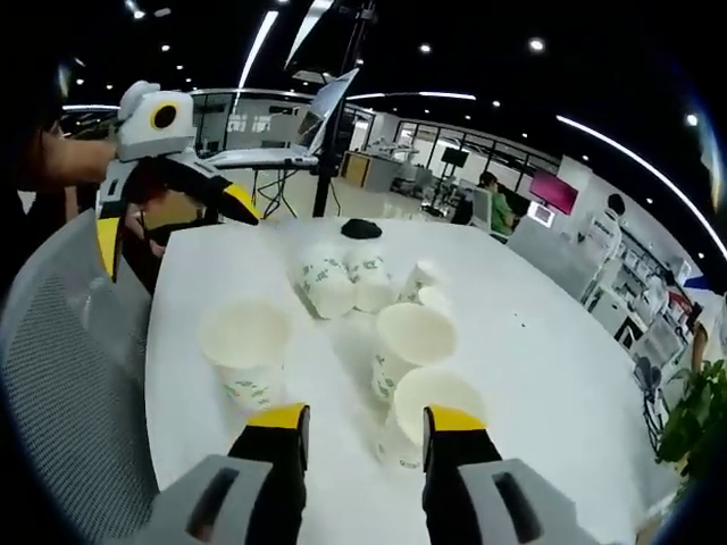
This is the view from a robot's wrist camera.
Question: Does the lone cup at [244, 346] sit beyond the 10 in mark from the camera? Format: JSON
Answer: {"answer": false}

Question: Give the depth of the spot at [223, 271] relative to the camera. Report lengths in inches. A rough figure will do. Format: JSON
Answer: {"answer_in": 13}

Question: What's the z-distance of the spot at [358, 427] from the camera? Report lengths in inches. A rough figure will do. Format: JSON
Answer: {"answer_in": 8}

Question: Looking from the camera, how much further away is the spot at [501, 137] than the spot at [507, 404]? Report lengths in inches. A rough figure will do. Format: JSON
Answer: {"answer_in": 144}

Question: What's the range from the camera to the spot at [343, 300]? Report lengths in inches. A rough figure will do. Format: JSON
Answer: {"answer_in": 12}

